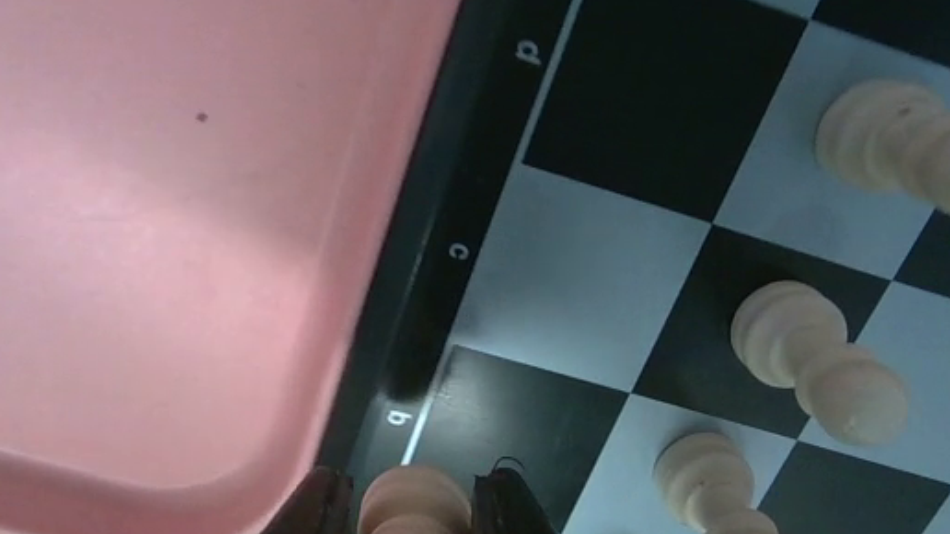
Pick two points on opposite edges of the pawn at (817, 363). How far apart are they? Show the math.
Actual size ≈ 2.8 cm
Edges: (751, 297), (892, 439)
Size in pixels = √((892 - 751)² + (439 - 297)²) = 200 px
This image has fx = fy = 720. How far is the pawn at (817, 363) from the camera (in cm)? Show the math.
Depth = focal length · actual size / size in pixels = 720 · 2.8 / 200 = 10.1 cm
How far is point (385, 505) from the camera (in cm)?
9.5
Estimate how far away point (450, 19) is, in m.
0.10
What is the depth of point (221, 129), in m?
0.12
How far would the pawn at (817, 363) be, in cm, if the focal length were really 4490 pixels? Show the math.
Depth = focal length · actual size / size in pixels = 4490 · 2.8 / 200 = 62.9 cm
